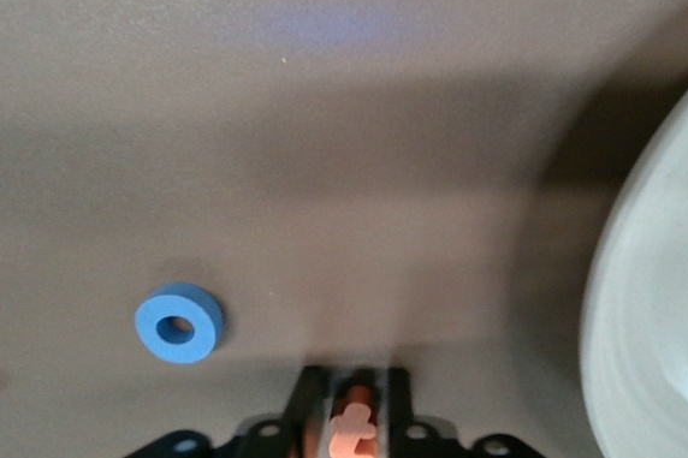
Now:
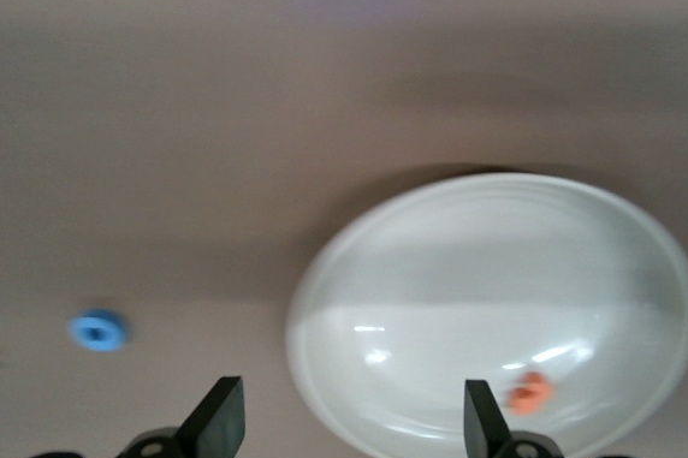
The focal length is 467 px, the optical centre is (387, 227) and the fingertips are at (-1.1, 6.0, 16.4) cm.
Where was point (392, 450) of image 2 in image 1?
out of view
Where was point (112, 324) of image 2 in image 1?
[202, 311]
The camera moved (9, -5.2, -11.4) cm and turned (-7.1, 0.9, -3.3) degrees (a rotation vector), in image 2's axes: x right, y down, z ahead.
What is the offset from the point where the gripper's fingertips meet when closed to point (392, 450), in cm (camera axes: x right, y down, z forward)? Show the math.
In image 1: out of view, so can't triangulate
Depth by eye ≈ 27.6 cm
Right of the camera = (x − centre x) × depth ÷ focal length = (392 − 387) × 27.6 ÷ 467 = 0.3 cm
Down from the camera = (y − centre y) × depth ÷ focal length = (450 − 227) × 27.6 ÷ 467 = 13.2 cm
From the fingertips = (right, down, depth) − fingertips = (0.3, 13.2, 27.6) − (-1.1, 6.0, 16.4) = (1.4, 7.2, 11.2) cm
Between the fingers? no
